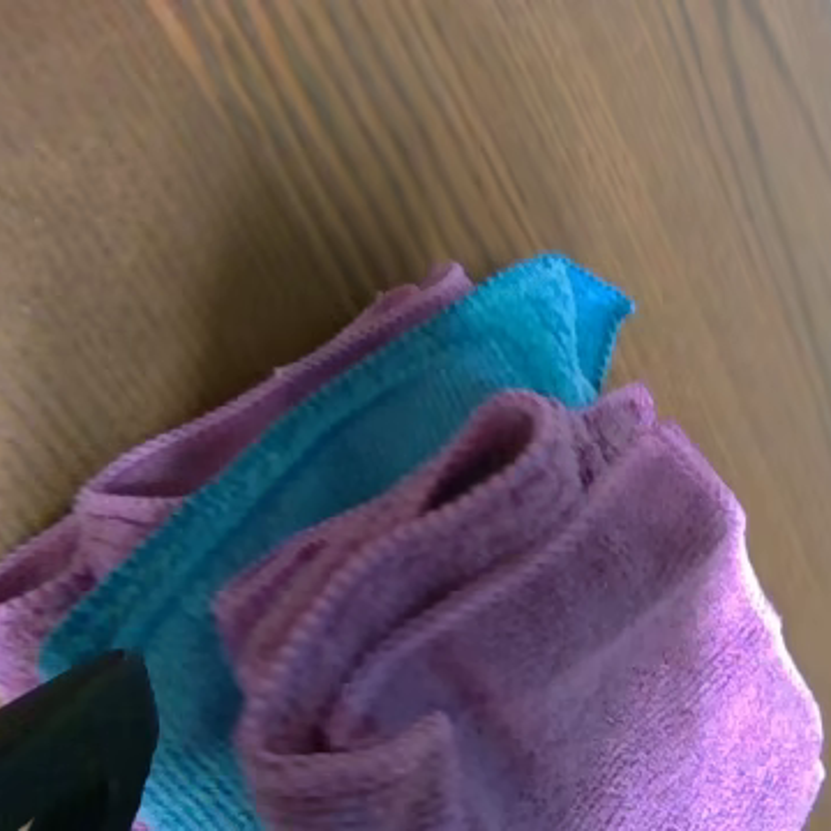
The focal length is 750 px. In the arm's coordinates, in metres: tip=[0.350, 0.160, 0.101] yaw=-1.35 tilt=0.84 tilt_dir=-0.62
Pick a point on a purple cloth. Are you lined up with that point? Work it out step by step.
Purple cloth: at (19, 601)
Spot straight below the gripper: (361, 640)
Gap right in the picture: about -0.038 m
Gap up in the picture: about 0.000 m
Picture right, in the arm's axes = (cos(yaw), sin(yaw)) = (cos(-1.35), sin(-1.35)) = (0.219, -0.976)
Picture up, in the arm's axes = (-sin(yaw), cos(yaw)) = (0.976, 0.219)
Move = gap right * picture right + gap up * picture up = -0.038 * (0.219, -0.976) + 0.000 * (0.976, 0.219) = (-0.008, 0.037) m
Goal = tip + move = (0.350, 0.160) + (-0.008, 0.037) = (0.342, 0.197) m
Length of the move = sqrt((-0.008)^2 + 0.037^2) = 0.038 m
Lined up (within 0.02 m)? 0.038 >= 0.02, so no
